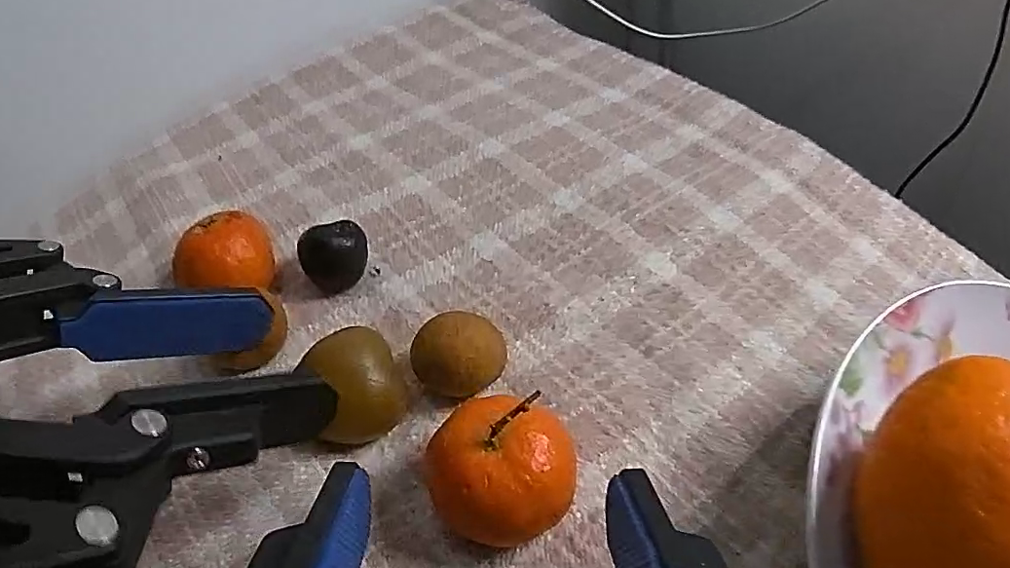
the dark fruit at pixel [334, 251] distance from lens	202 millimeters
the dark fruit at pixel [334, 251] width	25 millimeters
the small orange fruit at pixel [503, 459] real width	36 millimeters
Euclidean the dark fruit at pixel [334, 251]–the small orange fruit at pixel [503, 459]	105 millimeters
